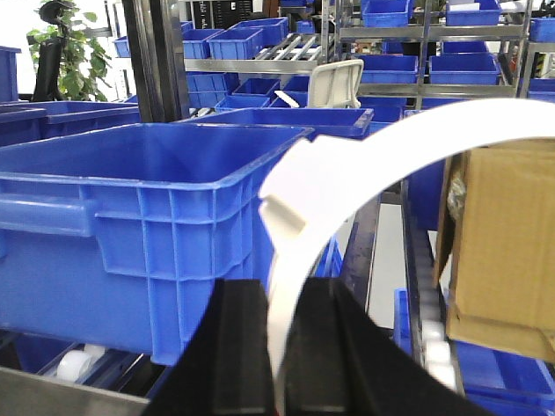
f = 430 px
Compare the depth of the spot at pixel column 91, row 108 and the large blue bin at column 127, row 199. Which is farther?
The spot at pixel column 91, row 108
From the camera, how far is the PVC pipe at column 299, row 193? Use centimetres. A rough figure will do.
11 centimetres
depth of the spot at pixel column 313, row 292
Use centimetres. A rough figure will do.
11 centimetres
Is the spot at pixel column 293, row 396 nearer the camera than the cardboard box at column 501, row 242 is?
Yep
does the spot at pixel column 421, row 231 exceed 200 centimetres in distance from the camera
Nope
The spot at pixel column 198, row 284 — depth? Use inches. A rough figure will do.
14 inches
